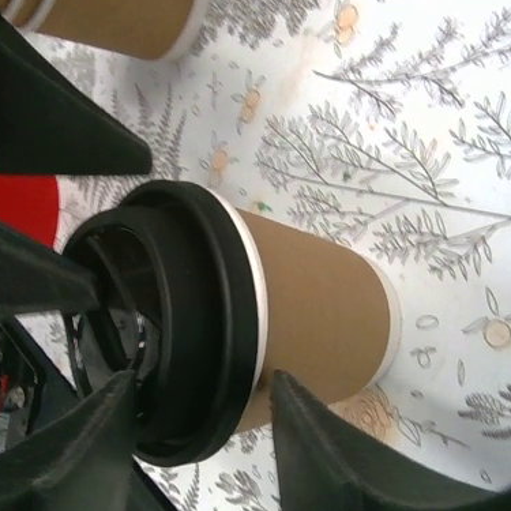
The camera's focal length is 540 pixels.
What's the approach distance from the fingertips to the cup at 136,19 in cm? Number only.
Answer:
22.9
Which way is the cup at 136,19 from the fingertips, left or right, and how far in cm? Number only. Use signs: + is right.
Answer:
-3.9
